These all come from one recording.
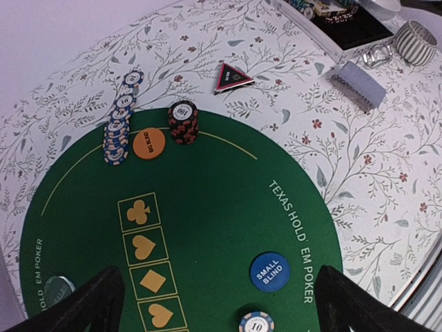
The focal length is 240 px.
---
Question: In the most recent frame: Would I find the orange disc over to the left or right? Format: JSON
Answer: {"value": "left"}

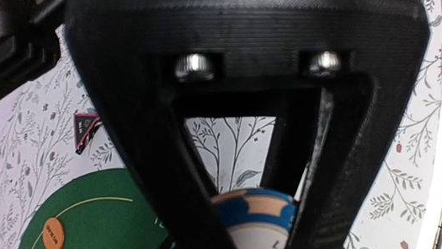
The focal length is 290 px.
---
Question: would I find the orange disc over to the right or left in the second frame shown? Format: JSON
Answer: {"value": "left"}

